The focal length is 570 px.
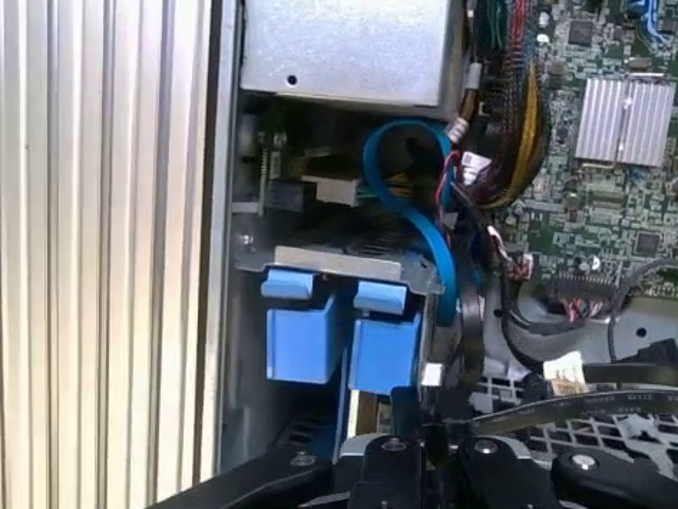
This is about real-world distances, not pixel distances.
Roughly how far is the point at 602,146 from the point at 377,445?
22.8 cm

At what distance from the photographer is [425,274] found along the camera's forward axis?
20.6 centimetres

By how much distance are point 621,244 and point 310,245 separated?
18.7cm

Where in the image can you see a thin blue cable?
(413, 215)

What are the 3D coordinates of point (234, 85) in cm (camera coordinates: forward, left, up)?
(17.7, 3.2, 5.3)

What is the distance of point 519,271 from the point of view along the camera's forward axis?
0.309 m

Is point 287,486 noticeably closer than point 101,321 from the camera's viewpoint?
Yes

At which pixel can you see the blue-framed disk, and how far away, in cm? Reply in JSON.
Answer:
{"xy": [390, 339], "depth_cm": 19.2}

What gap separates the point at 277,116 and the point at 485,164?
0.112m

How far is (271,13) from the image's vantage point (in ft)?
0.563

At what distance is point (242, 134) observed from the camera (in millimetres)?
192

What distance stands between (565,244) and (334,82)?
186mm

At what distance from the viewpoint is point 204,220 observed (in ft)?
0.606

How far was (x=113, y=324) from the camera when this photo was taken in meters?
0.398

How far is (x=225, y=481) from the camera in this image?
0.341ft

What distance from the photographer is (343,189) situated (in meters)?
0.240

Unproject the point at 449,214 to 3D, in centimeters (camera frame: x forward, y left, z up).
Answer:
(24.0, -4.8, 1.7)

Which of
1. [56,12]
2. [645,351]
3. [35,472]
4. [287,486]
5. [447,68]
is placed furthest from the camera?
[35,472]
